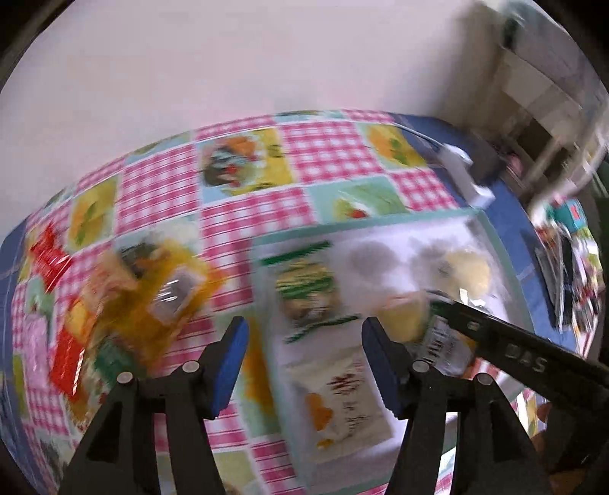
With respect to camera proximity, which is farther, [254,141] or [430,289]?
[254,141]

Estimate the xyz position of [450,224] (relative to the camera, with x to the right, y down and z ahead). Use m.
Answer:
(0.187, -0.048, 0.255)

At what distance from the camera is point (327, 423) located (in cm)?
14.4

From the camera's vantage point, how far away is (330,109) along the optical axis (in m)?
0.346

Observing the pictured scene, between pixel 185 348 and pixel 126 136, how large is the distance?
1.121ft

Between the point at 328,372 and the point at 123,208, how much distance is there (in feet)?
1.032

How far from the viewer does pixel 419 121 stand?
1.290ft

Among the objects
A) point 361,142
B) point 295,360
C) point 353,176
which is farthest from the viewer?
point 361,142

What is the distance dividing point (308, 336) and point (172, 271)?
124 millimetres

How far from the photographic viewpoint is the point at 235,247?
0.230 metres

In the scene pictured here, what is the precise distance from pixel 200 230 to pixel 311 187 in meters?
0.139

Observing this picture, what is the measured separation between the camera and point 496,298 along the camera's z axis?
0.215 meters

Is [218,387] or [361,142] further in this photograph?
[361,142]

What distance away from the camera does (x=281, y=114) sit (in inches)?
12.79

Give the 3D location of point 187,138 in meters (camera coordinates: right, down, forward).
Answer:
(-0.176, -0.186, 0.289)

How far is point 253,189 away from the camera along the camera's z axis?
0.867 ft

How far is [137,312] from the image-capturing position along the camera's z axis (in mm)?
151
